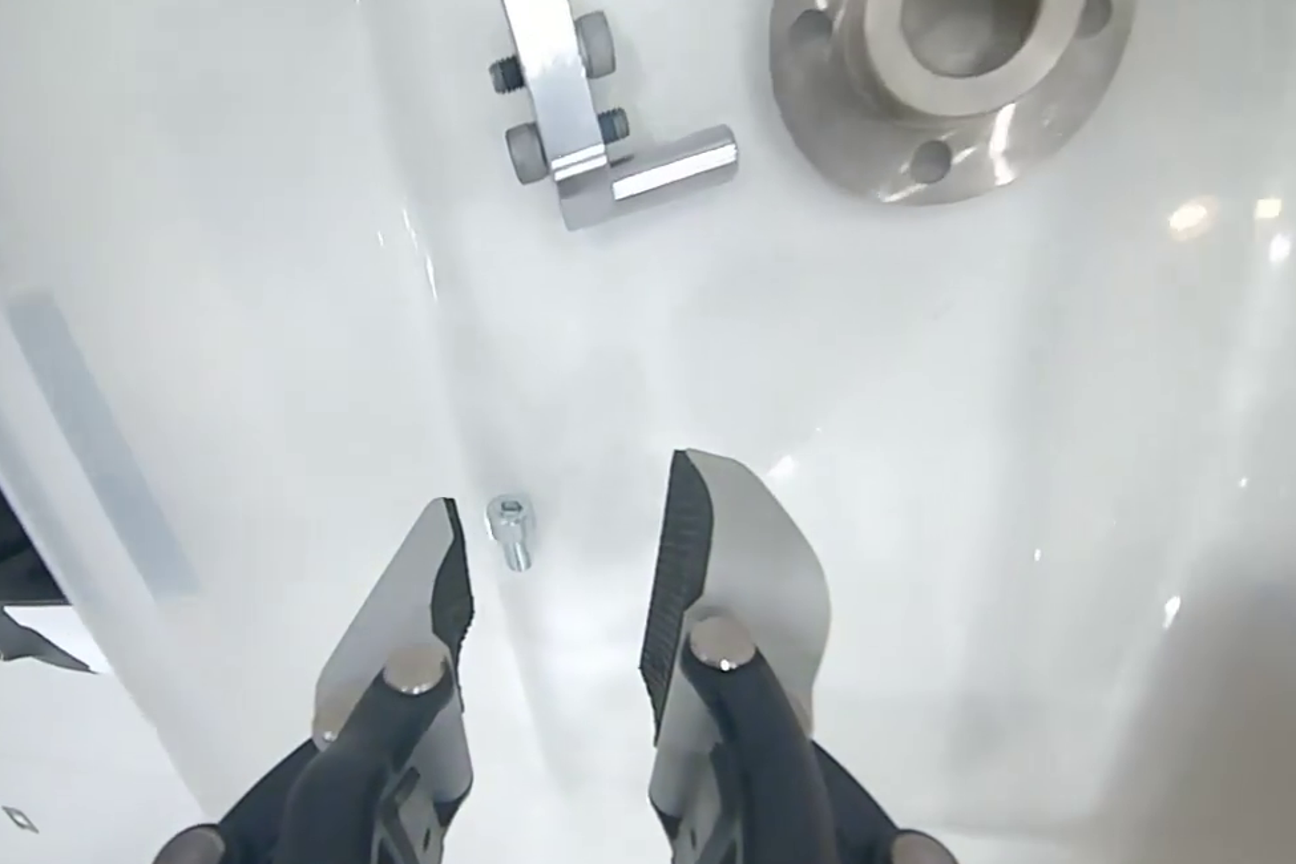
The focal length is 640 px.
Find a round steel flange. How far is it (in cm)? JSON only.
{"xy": [955, 0], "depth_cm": 9.6}
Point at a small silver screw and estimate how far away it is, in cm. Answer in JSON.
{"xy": [512, 512], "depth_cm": 18.3}
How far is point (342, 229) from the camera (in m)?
0.15
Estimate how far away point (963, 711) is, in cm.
17.8
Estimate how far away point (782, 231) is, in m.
0.13
